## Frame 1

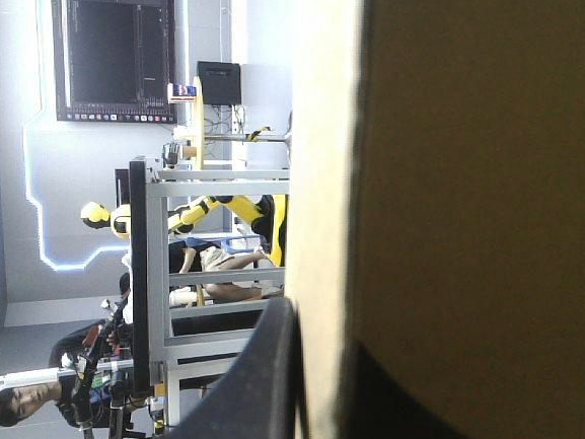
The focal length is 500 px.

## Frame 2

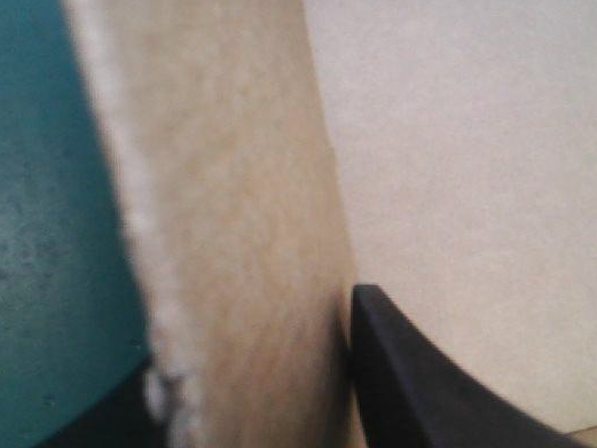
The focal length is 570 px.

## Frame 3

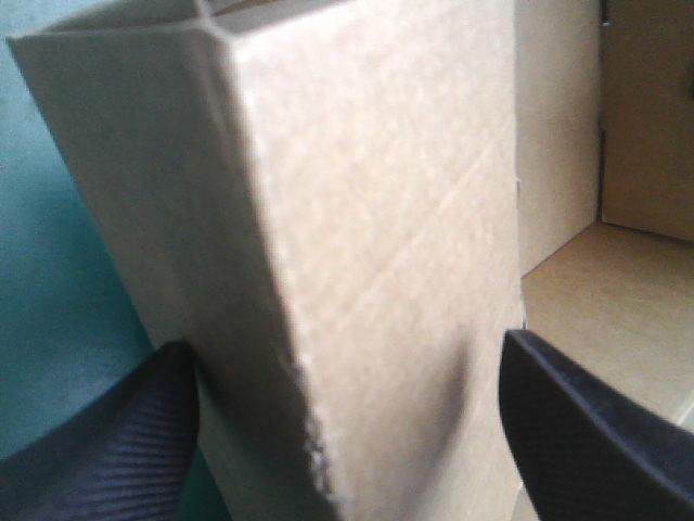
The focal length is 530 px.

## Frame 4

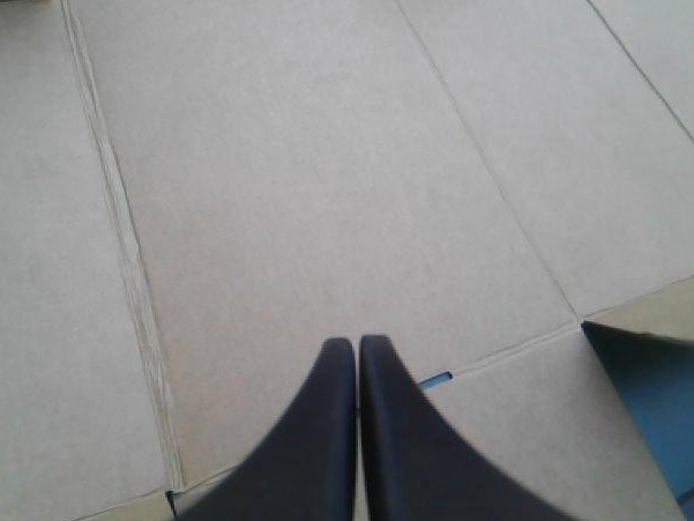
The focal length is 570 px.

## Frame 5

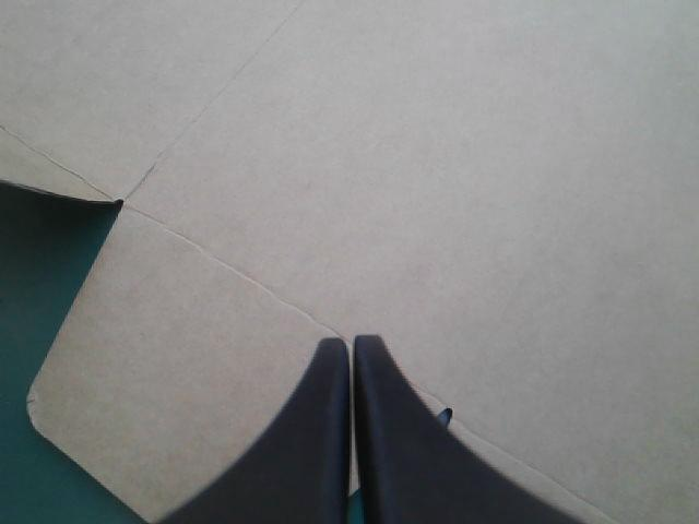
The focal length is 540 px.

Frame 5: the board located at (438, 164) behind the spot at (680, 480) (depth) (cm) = 6
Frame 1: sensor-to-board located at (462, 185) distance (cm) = 8
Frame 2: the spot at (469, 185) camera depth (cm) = 16
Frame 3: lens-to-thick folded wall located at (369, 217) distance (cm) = 9
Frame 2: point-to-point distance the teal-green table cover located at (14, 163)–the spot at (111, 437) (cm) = 10
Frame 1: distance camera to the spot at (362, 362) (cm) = 9
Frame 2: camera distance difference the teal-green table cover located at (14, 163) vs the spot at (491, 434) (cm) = 8
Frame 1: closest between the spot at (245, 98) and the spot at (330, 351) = spot at (330, 351)
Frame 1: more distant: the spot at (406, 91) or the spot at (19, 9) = spot at (19, 9)
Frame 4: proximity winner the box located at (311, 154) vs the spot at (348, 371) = spot at (348, 371)
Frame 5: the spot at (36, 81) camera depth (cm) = 30
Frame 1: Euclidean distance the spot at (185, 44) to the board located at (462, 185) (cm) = 586
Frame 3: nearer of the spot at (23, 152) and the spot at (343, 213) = spot at (343, 213)
